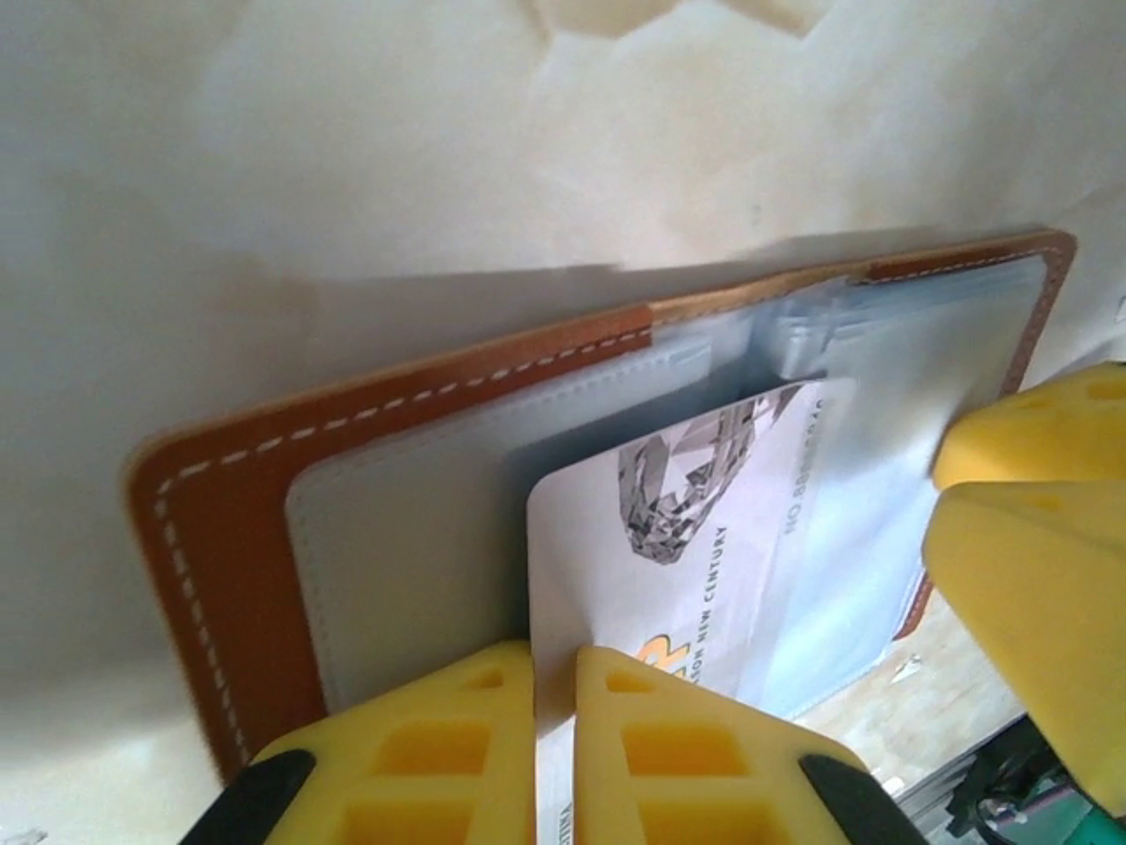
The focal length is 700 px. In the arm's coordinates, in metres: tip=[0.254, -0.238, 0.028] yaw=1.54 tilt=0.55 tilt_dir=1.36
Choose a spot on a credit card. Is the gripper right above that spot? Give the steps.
Credit card: at (704, 529)
Going straight down, the gripper lands at: (505, 608)
Gap right in the image: about 0.025 m
Gap up in the image: about 0.016 m
Image right, in the arm's axes = (cos(yaw), sin(yaw)) = (cos(1.54), sin(1.54)) = (0.031, 1.000)
Image up, in the arm's axes = (-sin(yaw), cos(yaw)) = (-1.000, 0.031)
Move = gap right * image right + gap up * image up = 0.025 * (0.031, 1.000) + 0.016 * (-1.000, 0.031) = (-0.015, 0.025) m
Target = tip + move = (0.254, -0.238) + (-0.015, 0.025) = (0.239, -0.213) m
Length of the move = sqrt((-0.015)^2 + 0.025^2) = 0.029 m
Lined up (within 0.02 m)? 0.029 >= 0.02, so no
